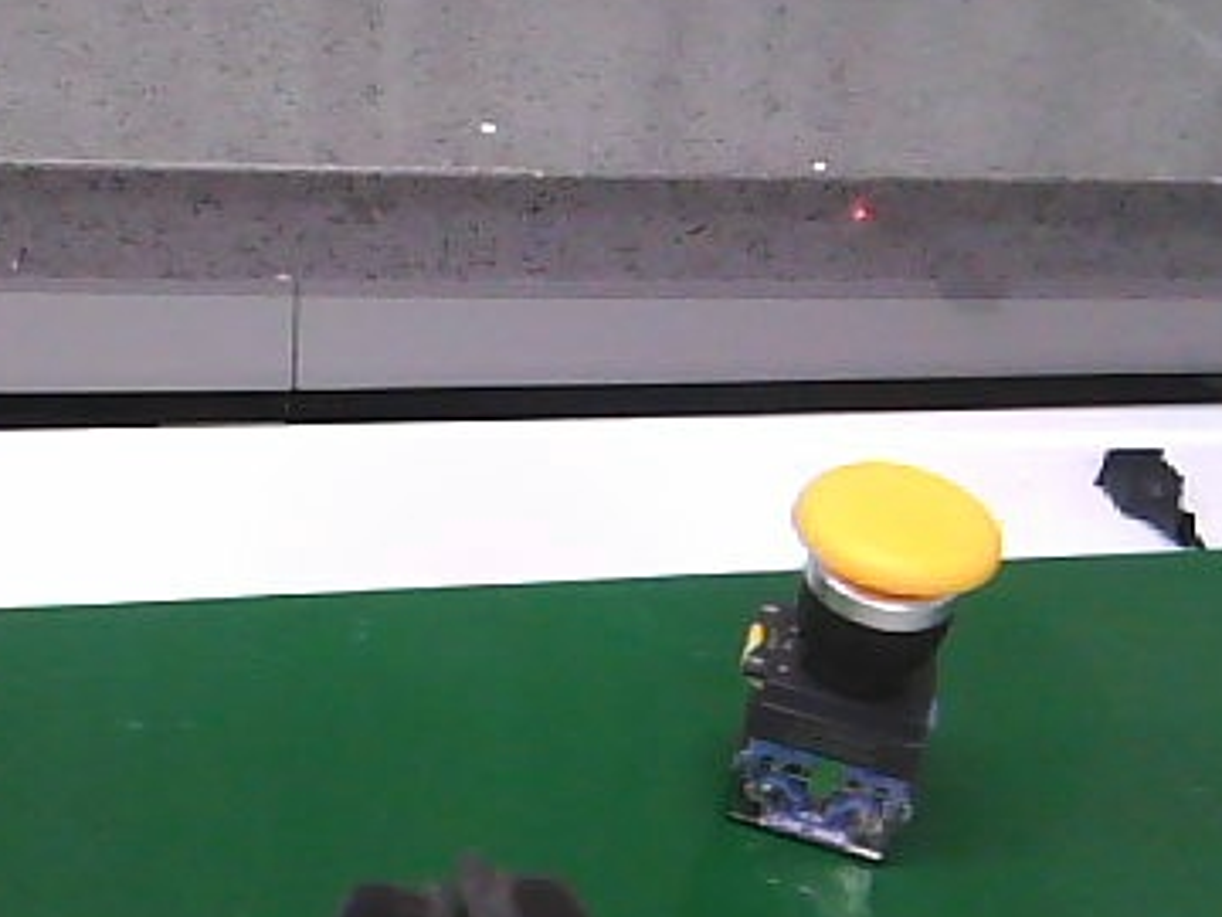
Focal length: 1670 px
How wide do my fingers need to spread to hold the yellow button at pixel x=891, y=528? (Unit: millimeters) It's about 39 mm across.
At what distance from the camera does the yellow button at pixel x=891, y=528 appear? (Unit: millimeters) About 323 mm.
